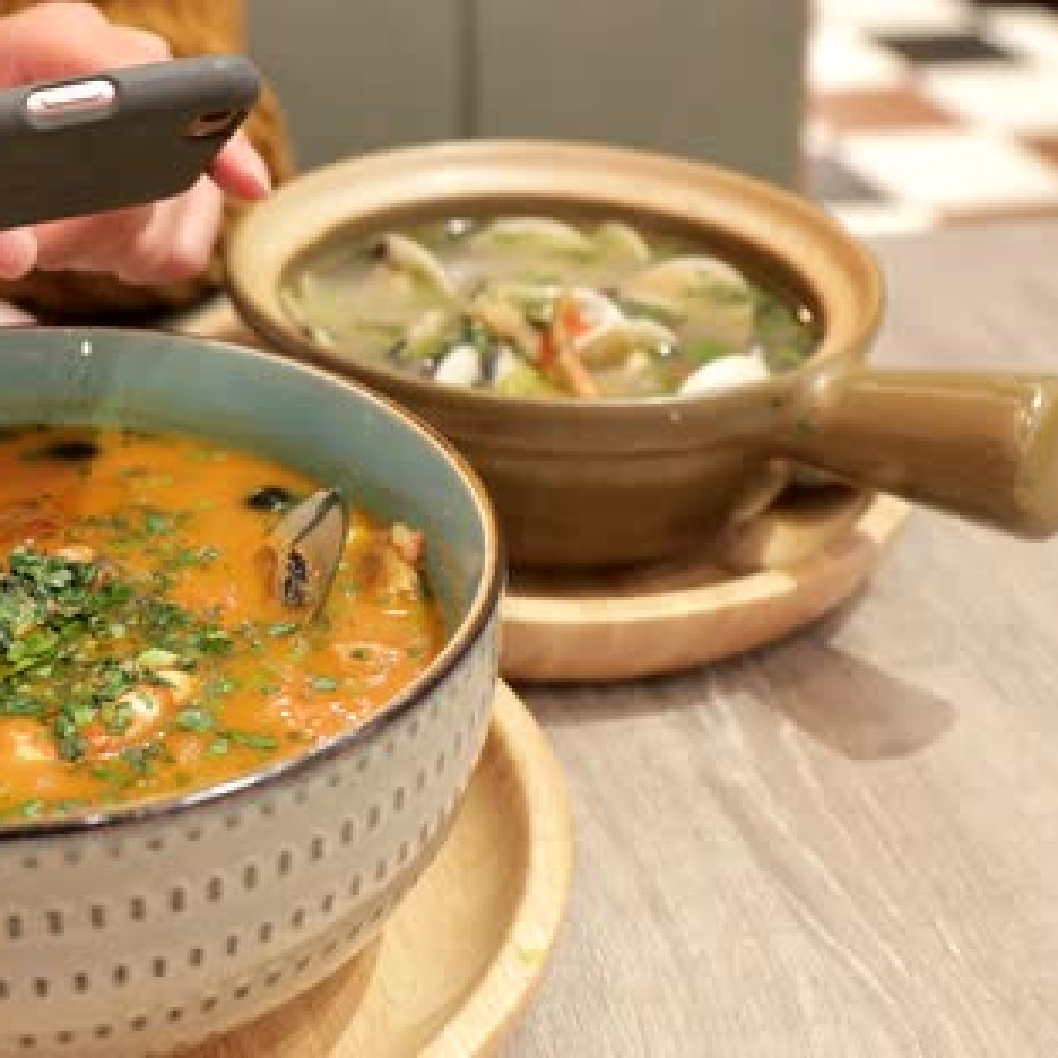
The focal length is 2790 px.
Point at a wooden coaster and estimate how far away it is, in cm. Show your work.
Pixel: (679, 591)
Edges: (171, 327), (856, 591)
Apparent size = sqrt((856 - 171)^2 + (591 - 327)^2) = 734 px
Real size ≈ 16.3 cm
Depth = focal length * real size / apparent size = 2790 * 16.3 / 734 = 62.0 cm
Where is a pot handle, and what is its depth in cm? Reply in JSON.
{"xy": [954, 442], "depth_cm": 59.7}
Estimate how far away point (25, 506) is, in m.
0.59
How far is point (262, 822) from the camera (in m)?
0.45
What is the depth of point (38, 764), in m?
0.50
